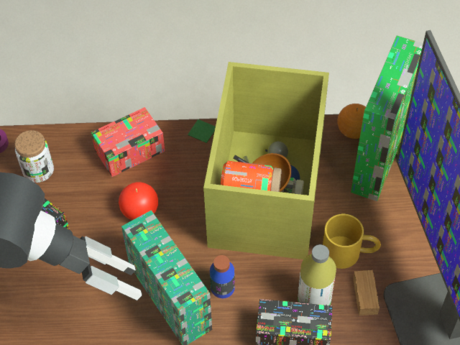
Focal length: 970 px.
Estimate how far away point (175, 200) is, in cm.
201.0
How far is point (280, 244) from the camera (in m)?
1.891
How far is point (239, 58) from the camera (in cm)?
310.4
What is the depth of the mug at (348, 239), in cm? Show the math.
True size ≈ 9.3 cm
Endpoints: (334, 215), (359, 256)
Size in pixels = √((359 − 334)² + (256 − 215)²) = 48 px
Distance = focal length × true size / size in pixels = 970 × 9.3 / 48 = 187.9 cm
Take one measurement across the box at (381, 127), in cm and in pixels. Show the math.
True size ≈ 33.8 cm
Endpoints: (366, 197), (402, 37)
Size in pixels = √((402 − 366)² + (197 − 37)²) = 164 px
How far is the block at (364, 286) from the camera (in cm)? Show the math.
True size ≈ 8.4 cm
Endpoints: (362, 271), (369, 314)
Size in pixels = √((369 − 362)² + (314 − 271)²) = 44 px
Distance = focal length × true size / size in pixels = 970 × 8.4 / 44 = 185.2 cm
